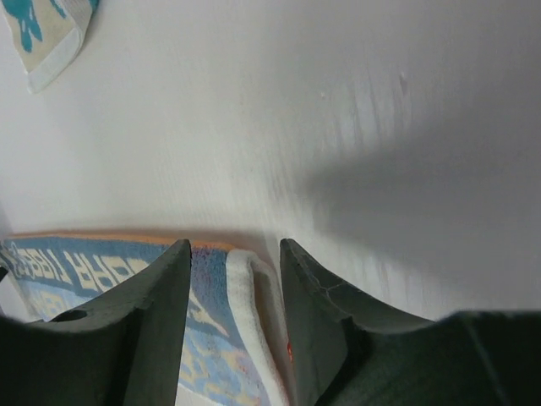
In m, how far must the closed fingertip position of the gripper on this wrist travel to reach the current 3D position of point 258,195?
0.03

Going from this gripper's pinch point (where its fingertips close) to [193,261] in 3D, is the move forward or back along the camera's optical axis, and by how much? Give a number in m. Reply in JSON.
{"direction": "forward", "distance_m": 0.053}

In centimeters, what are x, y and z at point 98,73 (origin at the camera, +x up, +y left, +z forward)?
(8.0, 10.6, 21.5)

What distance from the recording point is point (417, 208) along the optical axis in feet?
0.43

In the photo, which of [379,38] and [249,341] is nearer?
[379,38]

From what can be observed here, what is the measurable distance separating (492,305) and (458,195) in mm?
39

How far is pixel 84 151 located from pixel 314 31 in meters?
0.20

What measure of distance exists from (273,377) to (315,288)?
4.94 inches

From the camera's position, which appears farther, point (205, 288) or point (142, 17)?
point (205, 288)

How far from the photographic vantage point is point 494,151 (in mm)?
111

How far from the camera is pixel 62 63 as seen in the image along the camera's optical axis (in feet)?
0.77

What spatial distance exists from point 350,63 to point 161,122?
0.11 m

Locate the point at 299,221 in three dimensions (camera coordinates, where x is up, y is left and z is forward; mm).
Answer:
(-8, -12, 162)

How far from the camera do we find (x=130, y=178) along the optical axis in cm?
23.4

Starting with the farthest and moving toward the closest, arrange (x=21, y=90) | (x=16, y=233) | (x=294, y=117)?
1. (x=16, y=233)
2. (x=21, y=90)
3. (x=294, y=117)

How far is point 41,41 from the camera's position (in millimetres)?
238

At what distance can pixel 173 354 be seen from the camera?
0.350 ft

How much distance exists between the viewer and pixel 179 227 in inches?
8.62

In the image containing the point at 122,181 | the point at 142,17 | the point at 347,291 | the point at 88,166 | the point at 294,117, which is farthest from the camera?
the point at 88,166

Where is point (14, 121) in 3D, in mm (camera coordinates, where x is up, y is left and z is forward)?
(77, 242, 324)

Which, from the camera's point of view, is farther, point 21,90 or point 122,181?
point 21,90

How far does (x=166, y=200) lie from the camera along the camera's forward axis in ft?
0.71

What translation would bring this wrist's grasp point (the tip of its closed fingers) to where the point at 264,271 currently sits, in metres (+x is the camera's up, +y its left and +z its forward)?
(-0.016, -0.011, 0.033)

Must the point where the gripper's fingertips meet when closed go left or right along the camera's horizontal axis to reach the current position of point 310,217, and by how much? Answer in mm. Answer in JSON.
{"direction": "right", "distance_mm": 32}

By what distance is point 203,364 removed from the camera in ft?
0.79

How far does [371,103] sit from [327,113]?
1.7 cm

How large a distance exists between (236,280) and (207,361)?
3.54 inches
